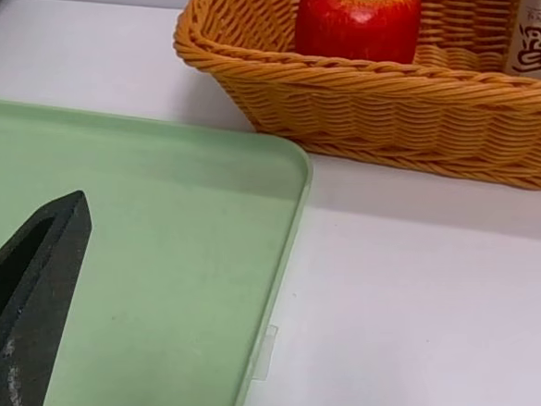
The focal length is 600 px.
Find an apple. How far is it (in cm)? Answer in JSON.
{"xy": [360, 4], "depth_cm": 35.4}
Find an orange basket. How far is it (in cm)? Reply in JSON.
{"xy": [438, 115], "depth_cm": 32.4}
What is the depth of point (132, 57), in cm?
48.7
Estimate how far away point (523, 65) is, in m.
0.356
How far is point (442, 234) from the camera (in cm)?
35.2
